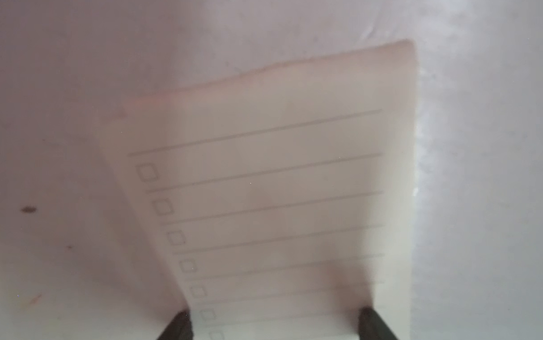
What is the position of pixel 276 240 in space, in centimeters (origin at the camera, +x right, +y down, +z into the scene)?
(0.1, 1.7, 8.1)

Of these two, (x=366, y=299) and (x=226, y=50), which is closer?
(x=226, y=50)

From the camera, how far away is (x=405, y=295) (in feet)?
0.293

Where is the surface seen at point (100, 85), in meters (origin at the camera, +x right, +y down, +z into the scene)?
(-0.036, -0.017, 0.063)

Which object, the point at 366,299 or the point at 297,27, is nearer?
the point at 297,27

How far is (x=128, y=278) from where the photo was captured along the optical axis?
0.090m

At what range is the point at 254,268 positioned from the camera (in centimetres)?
8.6

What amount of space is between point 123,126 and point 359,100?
0.171 feet

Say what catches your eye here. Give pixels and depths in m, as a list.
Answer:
- lined receipt (271, 213): 0.077 m

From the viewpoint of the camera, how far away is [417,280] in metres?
0.086

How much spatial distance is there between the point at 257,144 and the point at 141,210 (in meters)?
0.035

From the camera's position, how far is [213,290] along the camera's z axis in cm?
9.1

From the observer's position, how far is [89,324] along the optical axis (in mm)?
100

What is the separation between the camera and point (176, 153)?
7.0cm

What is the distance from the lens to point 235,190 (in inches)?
2.92

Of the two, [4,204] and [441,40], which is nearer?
[441,40]

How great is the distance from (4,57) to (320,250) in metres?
0.082

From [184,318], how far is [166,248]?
0.076ft
